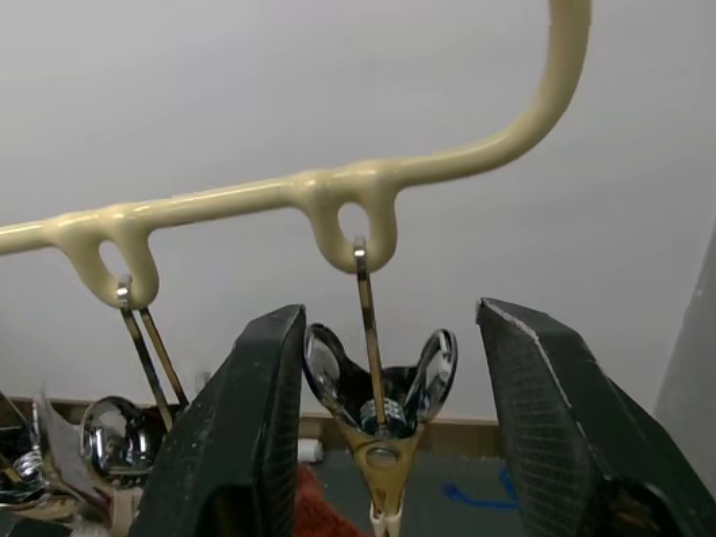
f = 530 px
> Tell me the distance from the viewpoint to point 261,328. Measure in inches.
3.5 in
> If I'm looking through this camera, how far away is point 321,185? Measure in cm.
11.2 cm
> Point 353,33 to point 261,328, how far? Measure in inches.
23.9 in
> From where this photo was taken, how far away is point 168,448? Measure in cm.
6.6 cm
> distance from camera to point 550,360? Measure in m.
0.075 m
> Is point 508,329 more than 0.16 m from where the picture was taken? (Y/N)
N
